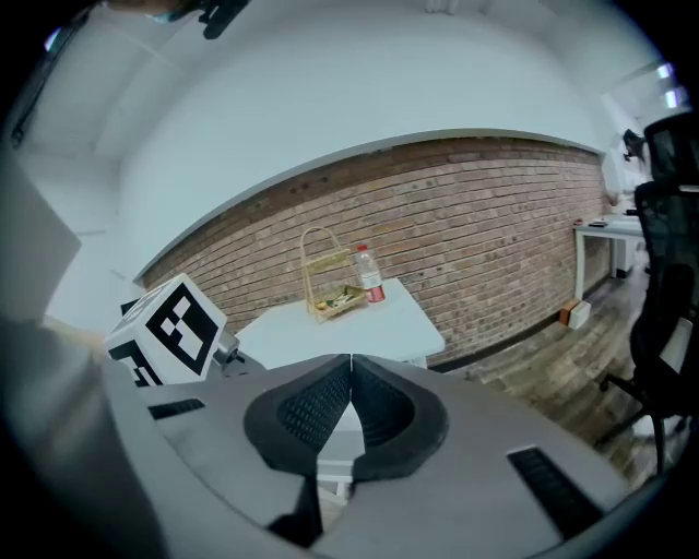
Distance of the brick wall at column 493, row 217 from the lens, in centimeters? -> 76.1 centimeters
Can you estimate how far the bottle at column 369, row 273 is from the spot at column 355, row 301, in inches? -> 4.9 inches
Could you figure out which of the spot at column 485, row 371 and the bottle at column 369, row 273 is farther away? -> The spot at column 485, row 371
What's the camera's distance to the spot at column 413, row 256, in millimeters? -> 855 millimeters
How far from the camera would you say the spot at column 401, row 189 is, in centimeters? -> 79.4 centimeters
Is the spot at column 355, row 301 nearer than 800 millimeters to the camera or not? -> Yes
